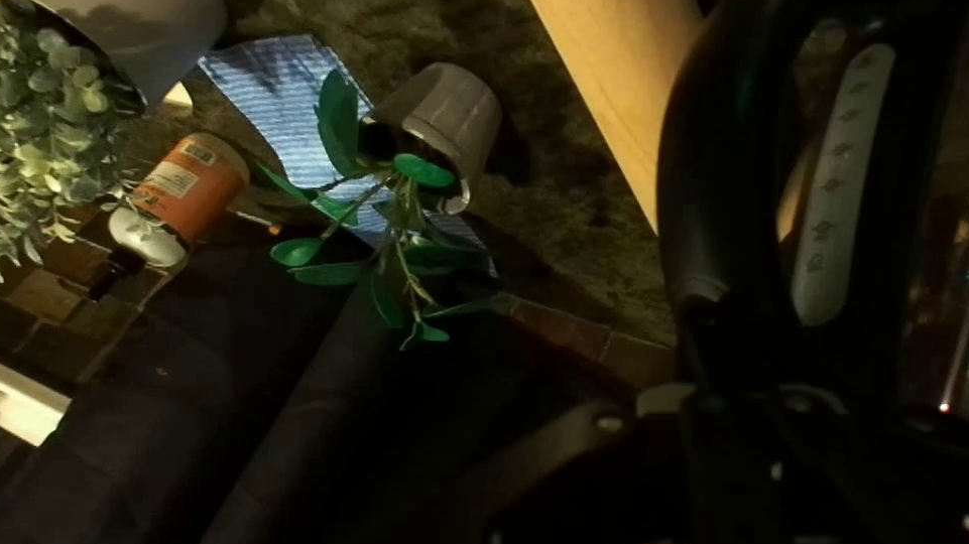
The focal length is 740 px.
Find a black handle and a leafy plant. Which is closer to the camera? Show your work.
Black handle: at (732, 125), depth ≈ 16.9 cm
Leafy plant: at (28, 108), depth ≈ 41.8 cm
Compare the depths: 16.9 < 41.8
Closer: black handle
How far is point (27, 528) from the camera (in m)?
0.559
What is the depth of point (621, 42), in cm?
29.8
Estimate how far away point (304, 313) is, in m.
0.633
